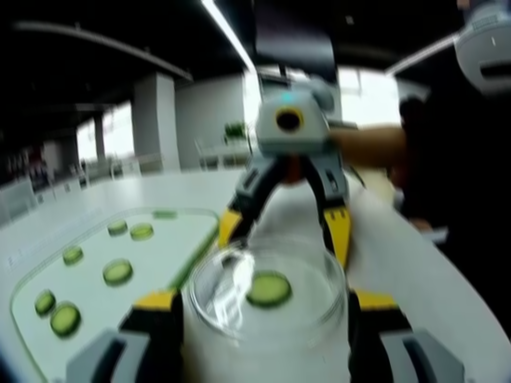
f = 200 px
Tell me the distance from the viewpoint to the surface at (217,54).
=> 3.46 metres
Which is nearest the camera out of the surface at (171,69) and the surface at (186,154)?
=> the surface at (171,69)
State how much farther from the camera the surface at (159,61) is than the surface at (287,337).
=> 2.78 metres
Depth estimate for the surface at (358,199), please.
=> 0.30 metres
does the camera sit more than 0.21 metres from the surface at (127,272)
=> no
